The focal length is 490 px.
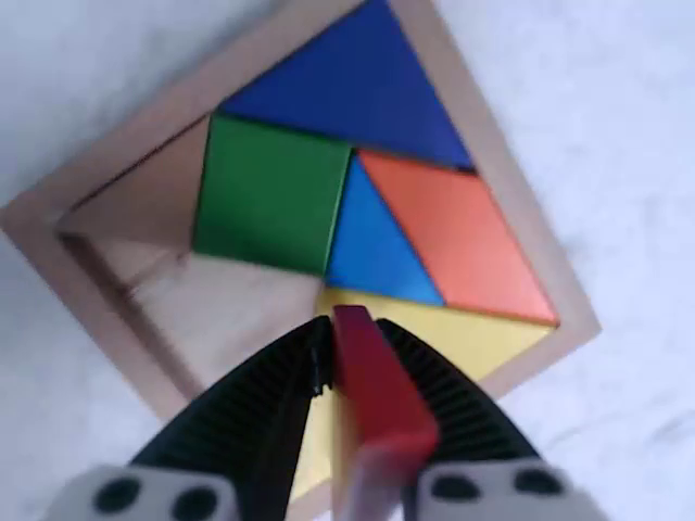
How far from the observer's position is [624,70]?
155 millimetres

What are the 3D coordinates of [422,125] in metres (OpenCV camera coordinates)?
(0.024, -0.037, 0.143)

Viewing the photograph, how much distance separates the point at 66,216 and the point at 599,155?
0.162 meters

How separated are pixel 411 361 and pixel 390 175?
5.8 cm

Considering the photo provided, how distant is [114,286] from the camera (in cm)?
14.5

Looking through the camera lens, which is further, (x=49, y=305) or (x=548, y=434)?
(x=548, y=434)

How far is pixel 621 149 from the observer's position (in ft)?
0.526

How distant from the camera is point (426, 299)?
0.155m

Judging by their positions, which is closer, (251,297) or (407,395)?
(407,395)

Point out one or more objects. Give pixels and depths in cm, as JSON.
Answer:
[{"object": "small blue triangle", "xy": [369, 250], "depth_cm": 14.8}, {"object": "yellow triangle", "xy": [467, 342], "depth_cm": 16.1}, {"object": "tan triangle", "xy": [141, 201], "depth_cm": 13.7}, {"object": "square wooden tray", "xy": [103, 288], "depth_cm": 14.3}, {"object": "large blue triangle", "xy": [353, 92], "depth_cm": 13.8}, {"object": "green square", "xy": [272, 195], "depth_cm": 14.0}]

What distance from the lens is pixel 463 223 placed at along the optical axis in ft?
0.496

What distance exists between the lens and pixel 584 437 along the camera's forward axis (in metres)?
0.181

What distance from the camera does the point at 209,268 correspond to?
148 mm

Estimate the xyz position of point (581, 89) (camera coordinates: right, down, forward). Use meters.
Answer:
(0.075, -0.051, 0.154)

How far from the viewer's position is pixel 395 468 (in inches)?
3.16

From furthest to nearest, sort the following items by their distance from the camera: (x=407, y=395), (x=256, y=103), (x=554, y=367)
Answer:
(x=554, y=367), (x=256, y=103), (x=407, y=395)

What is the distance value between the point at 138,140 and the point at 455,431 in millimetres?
109

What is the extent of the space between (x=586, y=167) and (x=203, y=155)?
0.392 feet
